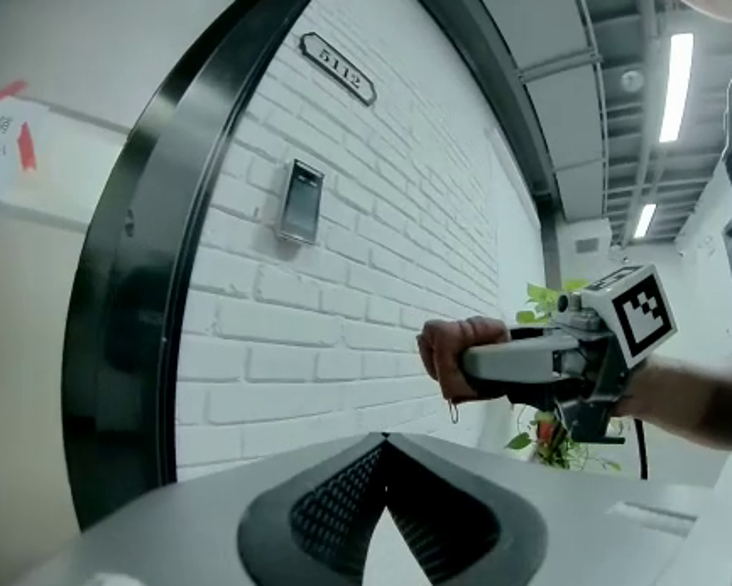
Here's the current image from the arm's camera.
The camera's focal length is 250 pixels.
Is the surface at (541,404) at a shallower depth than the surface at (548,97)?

yes

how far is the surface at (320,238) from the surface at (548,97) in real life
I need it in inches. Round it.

Around 98 inches.

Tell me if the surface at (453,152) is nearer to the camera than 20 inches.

no

